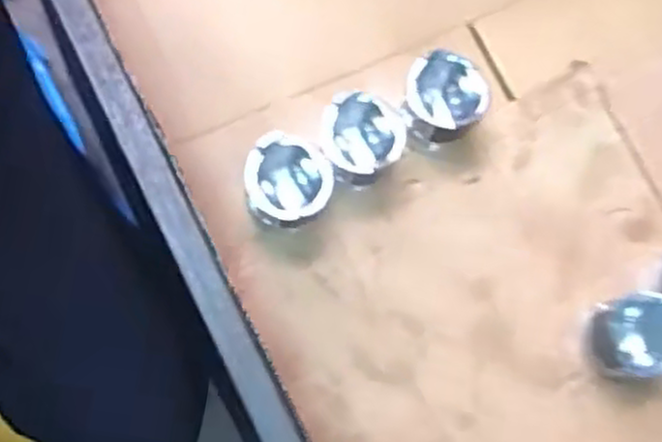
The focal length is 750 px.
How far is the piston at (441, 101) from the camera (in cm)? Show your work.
Edges: (443, 48), (443, 143)
Actual span ≈ 10.2 cm
Apparent span = 143 − 48 = 95 px
Distance = focal length × actual span / apparent span = 750 × 10.2 / 95 = 80.5 cm
